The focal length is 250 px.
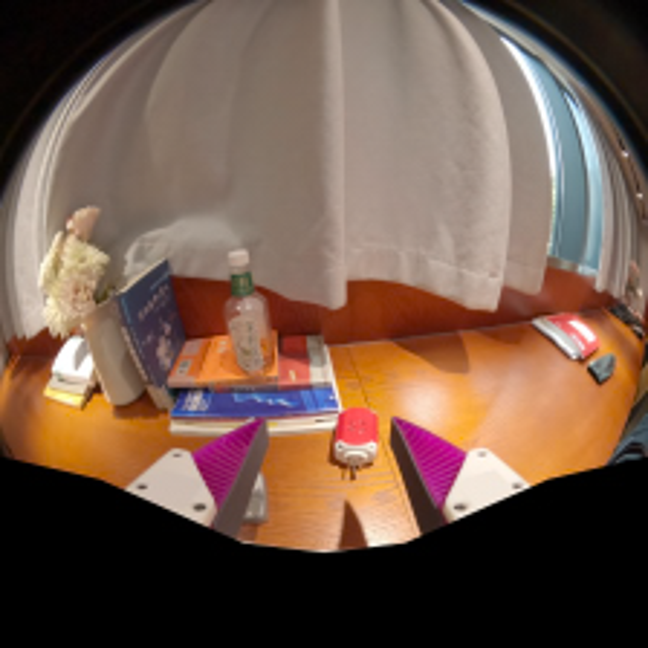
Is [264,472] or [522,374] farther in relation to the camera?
[522,374]

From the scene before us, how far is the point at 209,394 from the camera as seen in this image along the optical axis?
0.401 m

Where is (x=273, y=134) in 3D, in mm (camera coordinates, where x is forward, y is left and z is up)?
(312, 81, 300)

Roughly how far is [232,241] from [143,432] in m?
0.393

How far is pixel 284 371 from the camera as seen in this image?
0.434 meters

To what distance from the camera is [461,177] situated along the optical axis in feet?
1.053

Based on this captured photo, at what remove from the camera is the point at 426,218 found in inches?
15.78

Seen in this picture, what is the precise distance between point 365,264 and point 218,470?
1.451ft

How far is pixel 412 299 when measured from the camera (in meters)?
0.544

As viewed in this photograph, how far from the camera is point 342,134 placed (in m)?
0.260

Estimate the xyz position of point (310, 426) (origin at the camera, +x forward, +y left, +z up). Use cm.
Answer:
(36.7, 2.1, -15.9)

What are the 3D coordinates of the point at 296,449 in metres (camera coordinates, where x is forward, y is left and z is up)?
(0.339, 0.041, -0.187)

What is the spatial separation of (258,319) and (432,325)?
0.428m

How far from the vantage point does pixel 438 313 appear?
574 millimetres

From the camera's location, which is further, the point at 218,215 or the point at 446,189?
the point at 218,215

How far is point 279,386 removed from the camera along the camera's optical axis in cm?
41.1

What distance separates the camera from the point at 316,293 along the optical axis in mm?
371

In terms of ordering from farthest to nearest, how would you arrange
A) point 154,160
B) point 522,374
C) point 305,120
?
point 522,374 → point 154,160 → point 305,120

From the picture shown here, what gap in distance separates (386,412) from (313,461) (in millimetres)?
150

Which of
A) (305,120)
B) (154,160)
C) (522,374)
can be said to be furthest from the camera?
(522,374)

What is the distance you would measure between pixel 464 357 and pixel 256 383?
1.474 feet

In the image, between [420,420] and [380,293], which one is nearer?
[420,420]

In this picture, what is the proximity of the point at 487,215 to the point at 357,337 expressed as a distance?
0.375m
